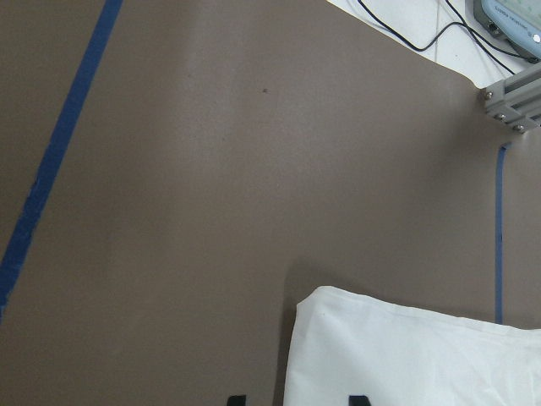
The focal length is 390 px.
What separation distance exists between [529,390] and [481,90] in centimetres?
30.9

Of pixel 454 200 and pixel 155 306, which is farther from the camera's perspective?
pixel 454 200

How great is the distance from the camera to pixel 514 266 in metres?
0.40

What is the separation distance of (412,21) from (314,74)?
33.3cm

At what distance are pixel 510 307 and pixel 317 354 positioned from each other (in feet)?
0.75

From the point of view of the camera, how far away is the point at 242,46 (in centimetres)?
30.7

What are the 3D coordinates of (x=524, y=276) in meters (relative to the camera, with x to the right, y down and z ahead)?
(0.261, 0.073, 0.403)

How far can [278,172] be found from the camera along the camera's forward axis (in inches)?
11.71

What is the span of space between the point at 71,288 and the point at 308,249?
0.16m

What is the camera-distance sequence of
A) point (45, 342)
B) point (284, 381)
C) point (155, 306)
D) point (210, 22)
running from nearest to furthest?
point (45, 342)
point (155, 306)
point (284, 381)
point (210, 22)

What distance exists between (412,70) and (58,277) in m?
0.36

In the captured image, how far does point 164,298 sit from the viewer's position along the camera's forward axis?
24.1 cm

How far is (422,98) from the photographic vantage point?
0.39 metres

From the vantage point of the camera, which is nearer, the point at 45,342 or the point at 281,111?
the point at 45,342

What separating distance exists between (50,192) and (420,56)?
362 millimetres

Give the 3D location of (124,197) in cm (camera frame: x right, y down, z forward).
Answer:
(-9.1, -0.5, 24.4)

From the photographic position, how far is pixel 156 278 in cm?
24.2

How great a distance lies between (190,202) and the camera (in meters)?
0.26

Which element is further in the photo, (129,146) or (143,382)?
(129,146)

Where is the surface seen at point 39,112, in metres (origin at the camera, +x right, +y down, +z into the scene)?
(-0.137, -0.055, 0.233)

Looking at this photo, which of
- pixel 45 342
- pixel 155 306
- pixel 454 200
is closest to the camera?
pixel 45 342

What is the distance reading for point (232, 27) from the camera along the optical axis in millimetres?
307

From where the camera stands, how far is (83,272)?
0.23m
